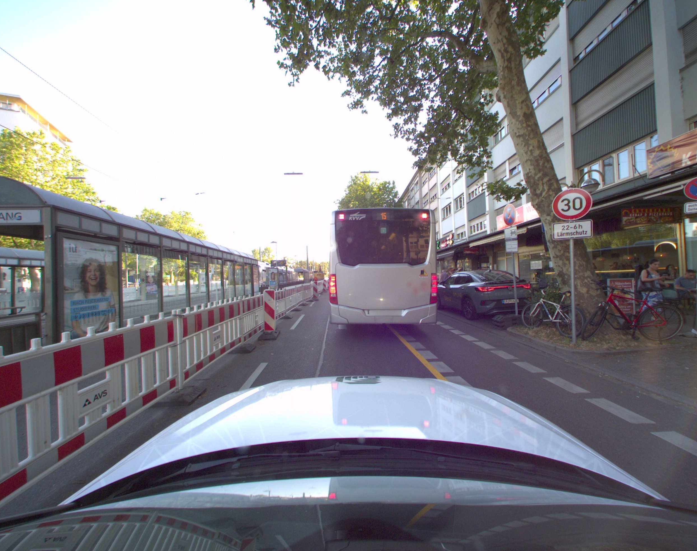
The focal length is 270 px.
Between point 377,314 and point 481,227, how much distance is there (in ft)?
58.7

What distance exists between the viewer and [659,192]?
268 inches

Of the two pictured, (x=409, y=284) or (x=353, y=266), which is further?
(x=353, y=266)

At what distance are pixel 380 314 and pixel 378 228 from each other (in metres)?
1.93

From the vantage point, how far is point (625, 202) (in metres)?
7.98

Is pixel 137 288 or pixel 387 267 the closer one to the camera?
pixel 137 288

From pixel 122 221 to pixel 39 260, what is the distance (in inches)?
429

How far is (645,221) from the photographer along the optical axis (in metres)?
8.05

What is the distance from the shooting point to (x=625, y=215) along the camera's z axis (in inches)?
316

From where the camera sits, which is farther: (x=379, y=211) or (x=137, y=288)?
(x=379, y=211)

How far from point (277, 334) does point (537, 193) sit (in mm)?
6831

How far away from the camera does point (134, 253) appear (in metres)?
2.71

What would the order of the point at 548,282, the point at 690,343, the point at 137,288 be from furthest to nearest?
the point at 548,282
the point at 690,343
the point at 137,288

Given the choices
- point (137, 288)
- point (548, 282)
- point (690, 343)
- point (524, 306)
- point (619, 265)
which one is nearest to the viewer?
point (137, 288)

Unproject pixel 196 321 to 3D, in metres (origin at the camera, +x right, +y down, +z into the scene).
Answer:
(-2.16, 0.65, 3.93)

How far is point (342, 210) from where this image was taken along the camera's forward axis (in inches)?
248

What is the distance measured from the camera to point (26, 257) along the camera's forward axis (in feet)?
39.5

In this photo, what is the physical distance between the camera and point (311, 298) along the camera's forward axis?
54.3ft

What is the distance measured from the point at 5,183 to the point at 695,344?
11.9 meters

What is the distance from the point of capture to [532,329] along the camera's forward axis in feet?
20.9

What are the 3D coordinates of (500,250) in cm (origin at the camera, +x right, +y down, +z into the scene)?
(1033, -171, 1817)

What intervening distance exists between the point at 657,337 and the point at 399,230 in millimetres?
5170

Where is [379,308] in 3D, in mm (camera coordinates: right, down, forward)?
(716, 749, 6201)
